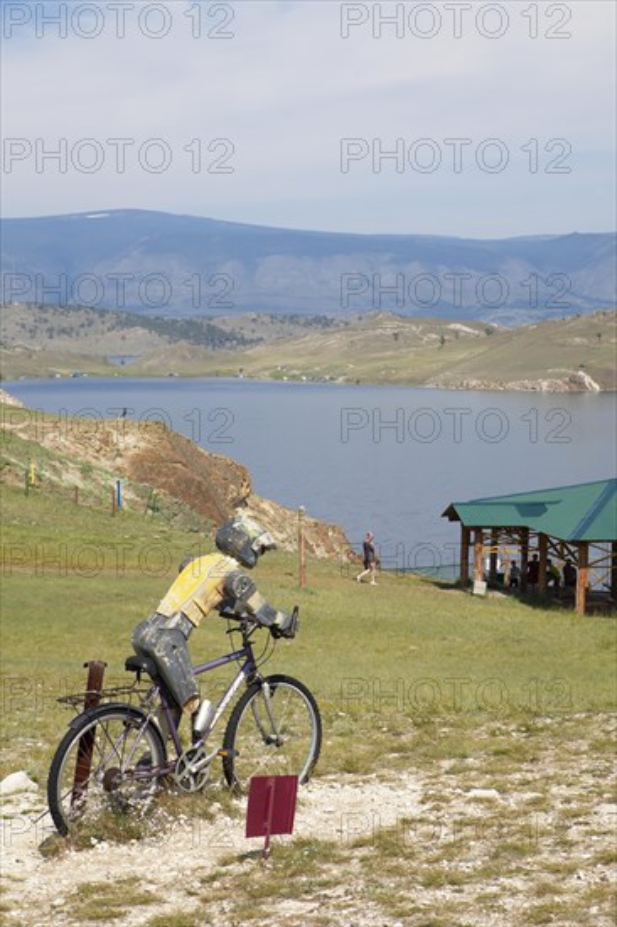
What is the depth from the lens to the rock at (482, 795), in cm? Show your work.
Edges: (467, 793), (499, 795)
True size across the line of sight ≈ 31.7 cm
Size in the image = sqrt((499 - 467)^2 + (795 - 793)^2) = 32 px
Focal length ≈ 1260 px
Distance = focal length * true size / size in the image = 1260 * 31.7 / 32 = 1248.2 cm
